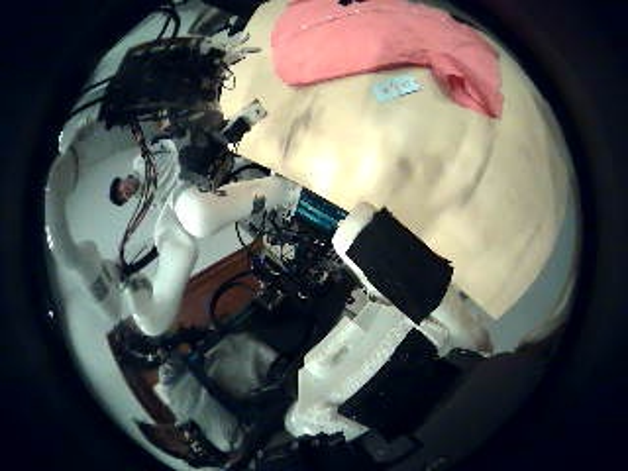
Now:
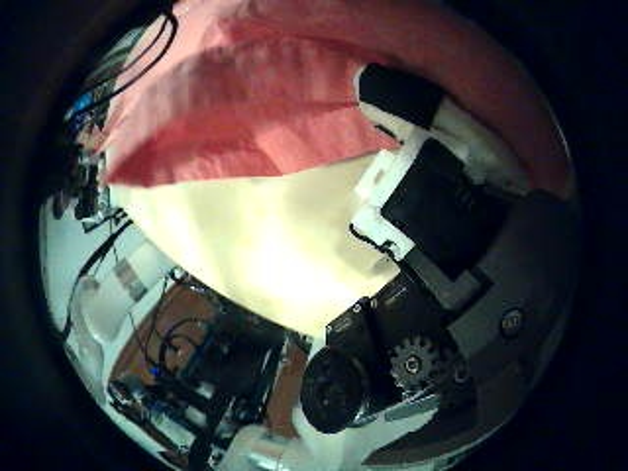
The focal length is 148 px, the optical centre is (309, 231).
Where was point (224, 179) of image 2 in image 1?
[393, 128]
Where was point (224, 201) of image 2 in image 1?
[390, 137]
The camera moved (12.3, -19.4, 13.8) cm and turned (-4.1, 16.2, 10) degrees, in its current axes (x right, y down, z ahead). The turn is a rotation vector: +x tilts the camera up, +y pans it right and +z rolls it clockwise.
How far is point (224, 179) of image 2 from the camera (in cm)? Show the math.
In image 1: (393, 128)
Lens distortion: too large to triangulate
Depth by eye ≈ 10.1 cm
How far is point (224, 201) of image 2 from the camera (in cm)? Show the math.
In image 1: (390, 137)
Lens distortion: too large to triangulate
Depth by eye ≈ 11.2 cm
